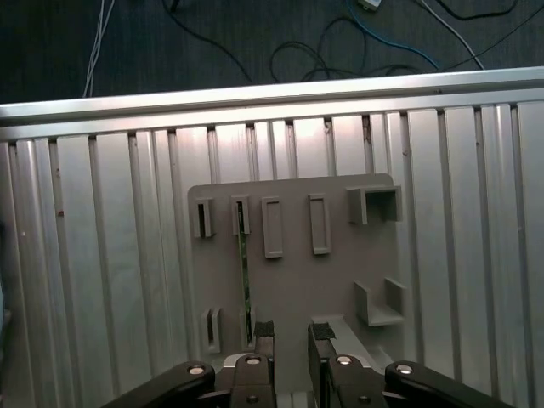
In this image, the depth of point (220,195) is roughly 13.2 inches.
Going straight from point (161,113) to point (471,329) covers 15.5 inches.
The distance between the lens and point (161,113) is 13.4 inches.
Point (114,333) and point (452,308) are 13.8 inches apart.
